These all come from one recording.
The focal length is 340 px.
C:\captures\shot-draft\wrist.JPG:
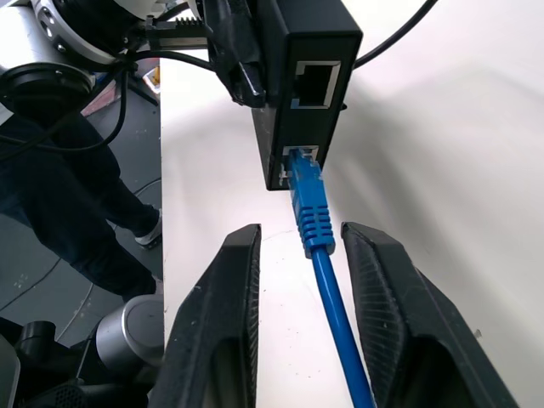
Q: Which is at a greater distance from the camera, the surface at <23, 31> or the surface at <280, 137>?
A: Seen from the camera, of the surface at <23, 31> and the surface at <280, 137> the further one is the surface at <23, 31>.
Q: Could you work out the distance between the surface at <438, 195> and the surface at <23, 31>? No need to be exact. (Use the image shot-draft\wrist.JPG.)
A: The surface at <438, 195> and the surface at <23, 31> are 276 millimeters apart.
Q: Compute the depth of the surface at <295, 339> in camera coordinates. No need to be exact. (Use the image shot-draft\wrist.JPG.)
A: The scene depth at the surface at <295, 339> is 180 millimeters.
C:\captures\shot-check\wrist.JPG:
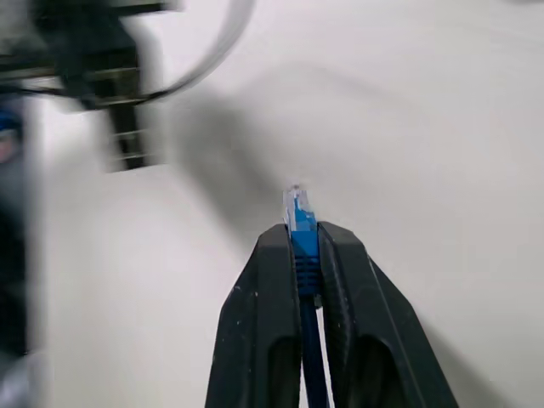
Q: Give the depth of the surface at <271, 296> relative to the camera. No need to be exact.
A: Looking through the camera, the surface at <271, 296> is about 65 millimeters away.
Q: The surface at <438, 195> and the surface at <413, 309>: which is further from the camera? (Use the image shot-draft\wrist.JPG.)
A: Comparing how far the surface at <438, 195> and the surface at <413, 309> are from the camera, the farther is the surface at <438, 195>.
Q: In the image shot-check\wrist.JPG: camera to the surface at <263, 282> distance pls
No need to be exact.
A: The estimated depth of the surface at <263, 282> from the camera is 68 millimeters.
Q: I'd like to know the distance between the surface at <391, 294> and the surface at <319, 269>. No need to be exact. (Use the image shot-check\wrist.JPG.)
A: The distance of the surface at <391, 294> from the surface at <319, 269> is about 21 millimeters.
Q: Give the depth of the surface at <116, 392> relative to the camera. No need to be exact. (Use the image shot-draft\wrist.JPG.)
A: The depth of the surface at <116, 392> is 340 millimeters.
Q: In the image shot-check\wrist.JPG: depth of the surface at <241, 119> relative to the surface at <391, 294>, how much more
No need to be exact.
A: The distance from the camera to the surface at <241, 119> minus the distance to the surface at <391, 294> comes out to 220 millimeters.
